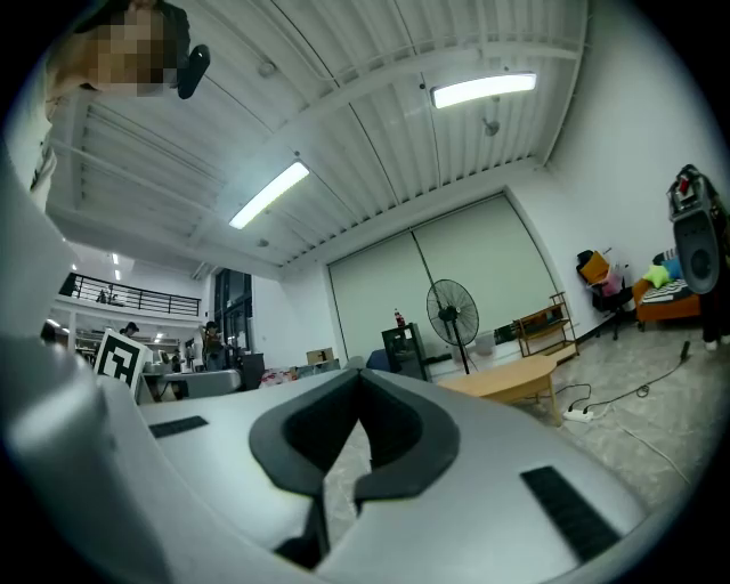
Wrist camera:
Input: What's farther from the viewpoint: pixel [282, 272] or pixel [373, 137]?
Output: Pixel [282, 272].
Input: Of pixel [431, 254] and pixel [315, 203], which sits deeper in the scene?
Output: Pixel [431, 254].
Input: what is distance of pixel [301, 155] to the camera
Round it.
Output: Roughly 5 feet.
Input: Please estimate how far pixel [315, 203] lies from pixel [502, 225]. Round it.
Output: Roughly 9 feet.
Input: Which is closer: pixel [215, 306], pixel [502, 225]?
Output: Pixel [502, 225].
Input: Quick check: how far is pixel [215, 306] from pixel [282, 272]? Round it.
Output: Roughly 17 feet.
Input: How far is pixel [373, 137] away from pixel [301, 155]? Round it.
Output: Roughly 3 feet.
